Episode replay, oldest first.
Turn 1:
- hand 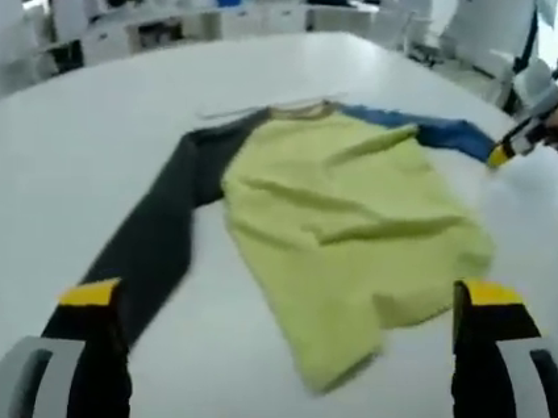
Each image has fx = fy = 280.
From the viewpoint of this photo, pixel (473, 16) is 282.4 centimetres away.
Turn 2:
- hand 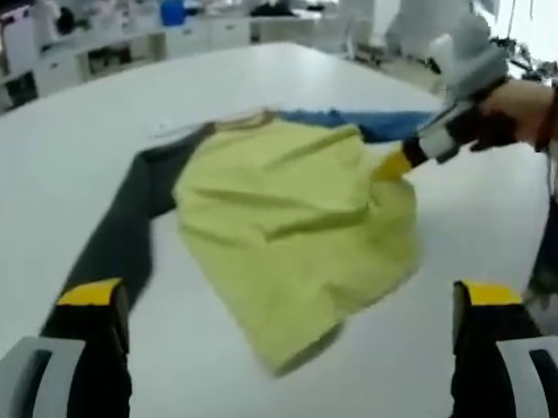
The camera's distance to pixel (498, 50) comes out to 15.8 centimetres.
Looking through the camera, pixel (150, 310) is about 23.4 centimetres away.
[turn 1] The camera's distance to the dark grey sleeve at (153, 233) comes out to 27.4 centimetres.
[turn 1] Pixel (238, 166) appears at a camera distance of 35.4 centimetres.
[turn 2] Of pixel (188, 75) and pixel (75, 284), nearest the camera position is pixel (75, 284).
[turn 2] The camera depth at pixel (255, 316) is 23.7 centimetres.
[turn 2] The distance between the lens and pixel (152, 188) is 34.6 centimetres.
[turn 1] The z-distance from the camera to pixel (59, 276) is 22.8 centimetres.
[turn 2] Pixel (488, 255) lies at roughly 27.3 centimetres from the camera.
